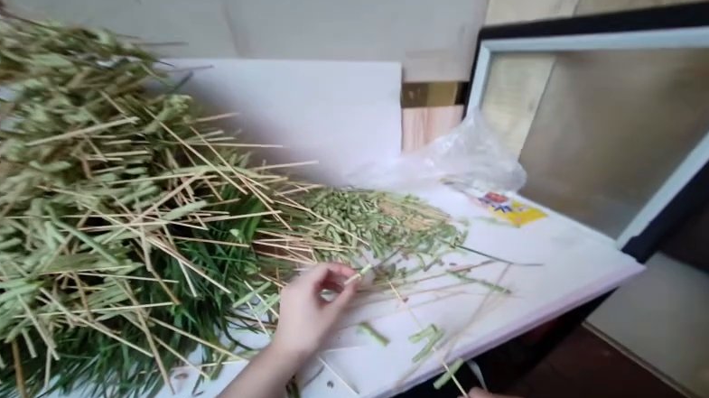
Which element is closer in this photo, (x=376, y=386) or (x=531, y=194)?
(x=376, y=386)

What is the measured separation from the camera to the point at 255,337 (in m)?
0.346

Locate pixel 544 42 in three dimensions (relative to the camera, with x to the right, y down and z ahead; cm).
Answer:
(39.6, -42.9, 58.7)

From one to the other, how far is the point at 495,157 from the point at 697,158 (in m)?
0.300

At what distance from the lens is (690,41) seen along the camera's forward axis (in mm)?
564

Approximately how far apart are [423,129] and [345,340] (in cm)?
67.4

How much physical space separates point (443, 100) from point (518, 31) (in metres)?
0.351

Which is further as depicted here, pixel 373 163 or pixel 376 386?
pixel 373 163

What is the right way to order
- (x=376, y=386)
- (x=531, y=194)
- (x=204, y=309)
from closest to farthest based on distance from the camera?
1. (x=376, y=386)
2. (x=204, y=309)
3. (x=531, y=194)

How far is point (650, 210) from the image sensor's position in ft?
1.289

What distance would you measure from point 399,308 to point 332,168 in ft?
1.634

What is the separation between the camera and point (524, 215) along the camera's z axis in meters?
0.580

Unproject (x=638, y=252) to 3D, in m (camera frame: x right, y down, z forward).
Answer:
(0.483, 0.120, 0.419)

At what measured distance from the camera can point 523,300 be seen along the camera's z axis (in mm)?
361

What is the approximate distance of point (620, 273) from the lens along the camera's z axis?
0.394m

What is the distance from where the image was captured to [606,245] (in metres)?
0.454

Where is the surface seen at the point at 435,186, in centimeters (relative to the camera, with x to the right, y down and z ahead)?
(21.7, -4.2, 74.2)

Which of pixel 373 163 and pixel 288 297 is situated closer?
pixel 288 297

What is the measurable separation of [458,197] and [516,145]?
0.668 ft

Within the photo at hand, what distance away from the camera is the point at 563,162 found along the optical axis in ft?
2.123

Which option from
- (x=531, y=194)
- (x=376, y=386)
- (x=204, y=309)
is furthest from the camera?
(x=531, y=194)

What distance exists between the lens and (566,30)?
0.569m

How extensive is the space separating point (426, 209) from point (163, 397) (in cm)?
53.7
